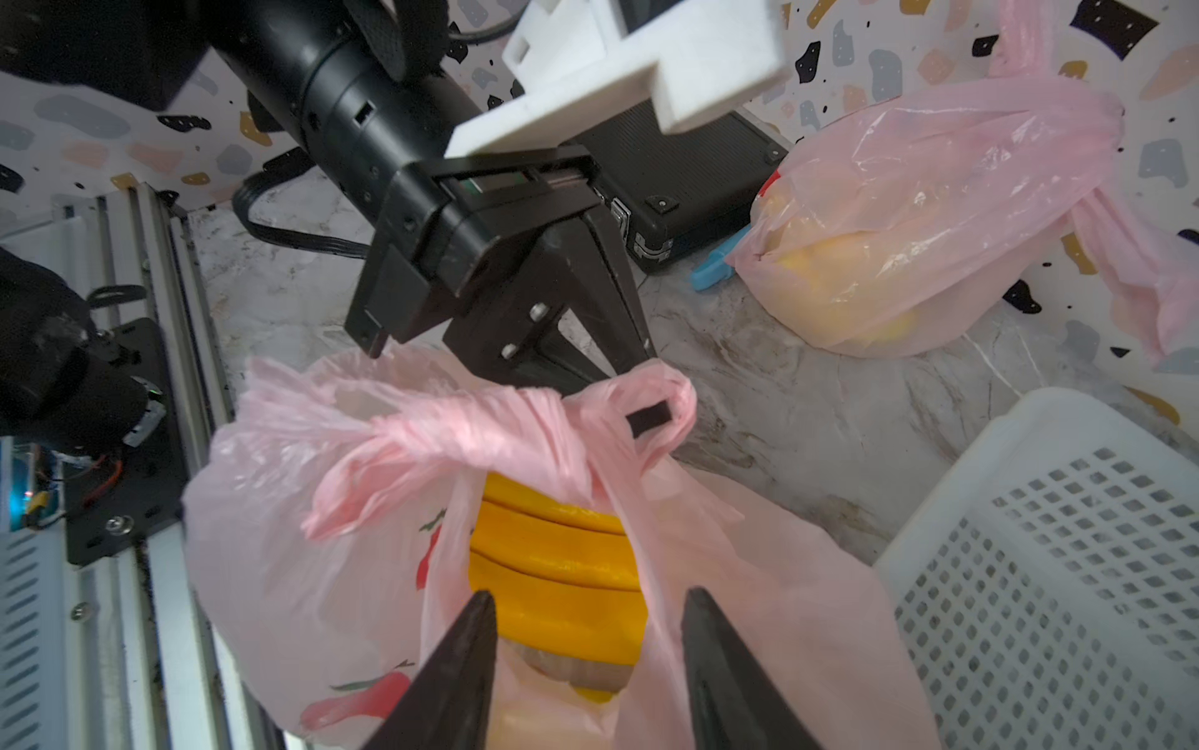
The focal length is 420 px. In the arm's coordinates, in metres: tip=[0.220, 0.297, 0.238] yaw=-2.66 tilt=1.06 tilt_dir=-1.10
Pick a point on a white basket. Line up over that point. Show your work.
White basket: at (1038, 571)
Where the gripper would land: (584, 656)
Offset right in the picture ≈ 0.331 m
Offset up in the picture ≈ 0.051 m
Picture right, in the arm's axes = (cos(yaw), sin(yaw)) = (cos(-2.66), sin(-2.66)) = (-0.886, -0.463)
Picture up, in the arm's axes = (-sin(yaw), cos(yaw)) = (0.463, -0.886)
Move = offset right × picture right + offset up × picture up = 0.331 × (-0.886, -0.463) + 0.051 × (0.463, -0.886) = (-0.270, -0.198) m
Target = tip + move = (0.220, 0.297) + (-0.270, -0.198) = (-0.050, 0.099) m
Length of the move = √((-0.270)² + (-0.198)²) = 0.335 m
Already lined up (within 0.02 m)? 0.335 ≥ 0.02, so no
